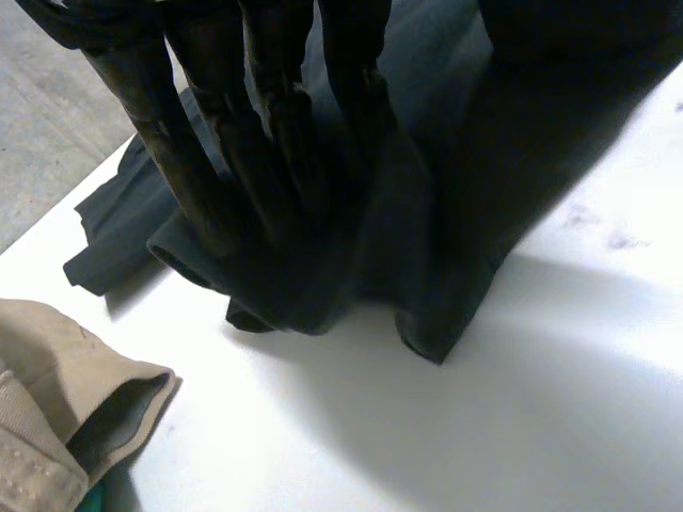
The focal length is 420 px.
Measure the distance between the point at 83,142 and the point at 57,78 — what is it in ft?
0.284

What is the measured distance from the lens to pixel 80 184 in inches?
23.55

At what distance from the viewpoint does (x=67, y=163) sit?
0.592 meters

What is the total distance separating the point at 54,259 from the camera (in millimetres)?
492

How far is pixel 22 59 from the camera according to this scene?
53.9 cm

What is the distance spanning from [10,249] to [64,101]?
21.4cm

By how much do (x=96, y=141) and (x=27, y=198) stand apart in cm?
12.2

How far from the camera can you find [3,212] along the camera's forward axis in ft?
1.816

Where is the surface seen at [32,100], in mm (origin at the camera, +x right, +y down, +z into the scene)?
(-413, -212, 553)

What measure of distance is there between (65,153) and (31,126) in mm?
49

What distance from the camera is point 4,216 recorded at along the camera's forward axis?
1.821 ft

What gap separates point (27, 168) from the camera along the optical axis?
1.842 feet

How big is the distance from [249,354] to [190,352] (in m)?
0.057

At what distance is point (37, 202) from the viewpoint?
0.576 metres

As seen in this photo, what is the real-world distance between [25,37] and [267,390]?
58.1 centimetres

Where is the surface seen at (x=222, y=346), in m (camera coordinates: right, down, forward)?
(-0.090, 0.065, 0.315)

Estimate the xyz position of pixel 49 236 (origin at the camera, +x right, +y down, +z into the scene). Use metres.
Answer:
(-0.377, -0.030, 0.534)

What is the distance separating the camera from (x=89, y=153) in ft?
1.988
